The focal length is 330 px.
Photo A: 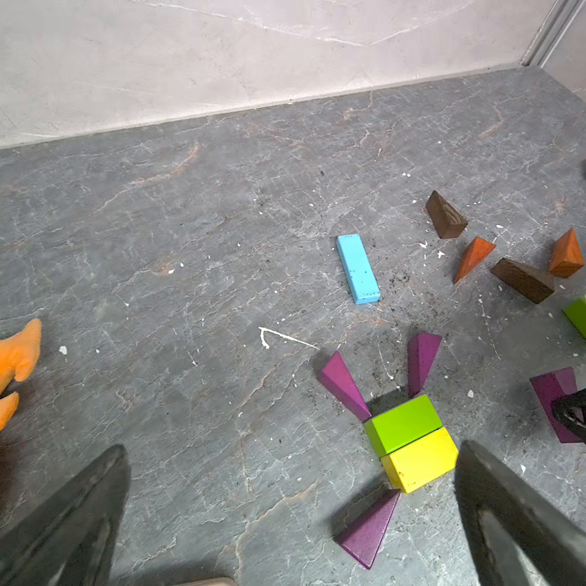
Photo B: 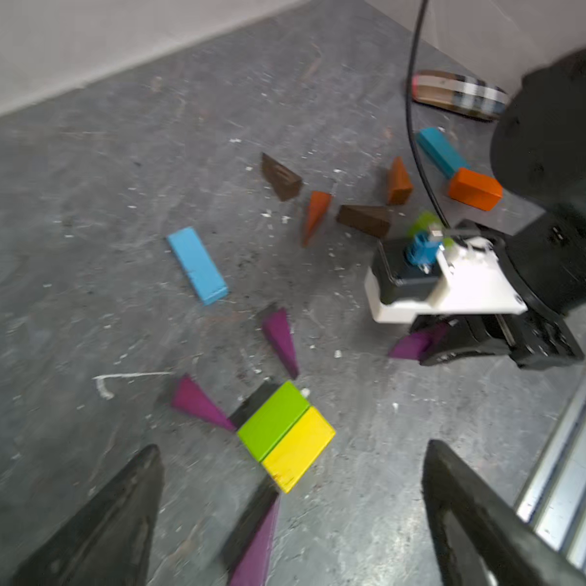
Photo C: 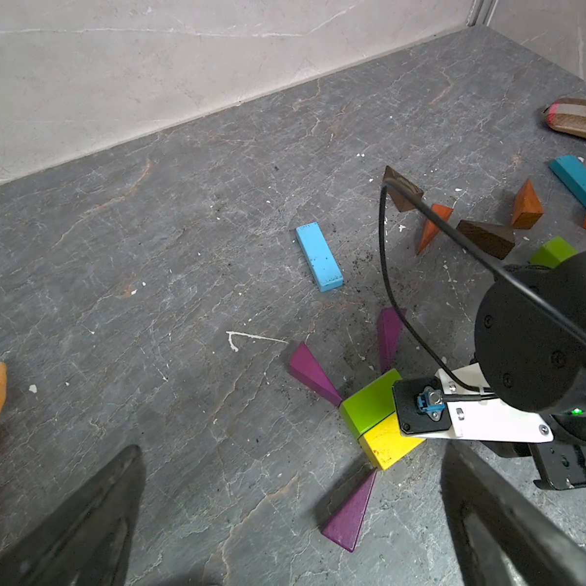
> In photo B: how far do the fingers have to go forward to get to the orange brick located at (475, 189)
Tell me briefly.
Approximately 377 mm.
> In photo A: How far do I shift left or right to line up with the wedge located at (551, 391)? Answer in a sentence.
It's 250 mm right.
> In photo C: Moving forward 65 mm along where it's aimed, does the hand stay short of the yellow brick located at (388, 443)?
Yes.
